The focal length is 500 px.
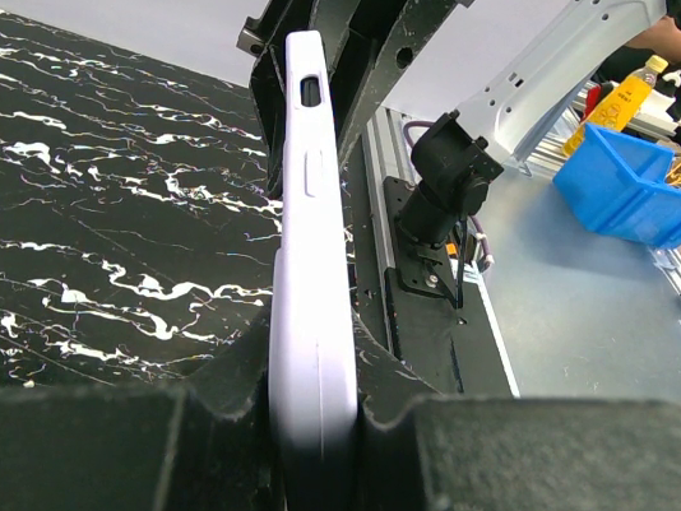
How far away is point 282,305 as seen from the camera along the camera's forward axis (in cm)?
8.1

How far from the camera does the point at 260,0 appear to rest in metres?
0.699

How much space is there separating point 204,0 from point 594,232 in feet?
2.292

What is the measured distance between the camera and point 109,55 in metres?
0.644

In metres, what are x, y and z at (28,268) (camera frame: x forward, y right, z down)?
(0.393, -0.254, 0.010)

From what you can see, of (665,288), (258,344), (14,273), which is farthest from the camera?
(665,288)

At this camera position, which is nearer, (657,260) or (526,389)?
(526,389)

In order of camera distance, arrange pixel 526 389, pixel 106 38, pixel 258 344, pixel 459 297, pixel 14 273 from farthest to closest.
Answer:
1. pixel 106 38
2. pixel 459 297
3. pixel 526 389
4. pixel 14 273
5. pixel 258 344

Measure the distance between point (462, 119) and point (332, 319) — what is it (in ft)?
1.558

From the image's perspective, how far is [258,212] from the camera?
54.6 centimetres

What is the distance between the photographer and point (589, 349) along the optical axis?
0.603 m

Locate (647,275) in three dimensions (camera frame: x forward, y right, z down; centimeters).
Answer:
(78.6, 47.7, 3.2)

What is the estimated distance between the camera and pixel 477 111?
50.1 centimetres

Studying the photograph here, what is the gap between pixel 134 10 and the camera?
27.09 inches

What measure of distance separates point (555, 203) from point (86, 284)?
72.7cm

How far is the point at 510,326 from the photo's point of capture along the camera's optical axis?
0.577m

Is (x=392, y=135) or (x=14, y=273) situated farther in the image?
(x=392, y=135)

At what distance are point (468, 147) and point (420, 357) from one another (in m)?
0.214

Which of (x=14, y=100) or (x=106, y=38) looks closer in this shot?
(x=14, y=100)

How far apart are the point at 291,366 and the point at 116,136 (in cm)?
54.6

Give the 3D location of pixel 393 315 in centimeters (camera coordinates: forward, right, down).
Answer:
(51.3, 5.4, 6.1)

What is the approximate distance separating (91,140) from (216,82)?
0.773ft

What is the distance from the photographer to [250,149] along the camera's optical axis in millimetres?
619
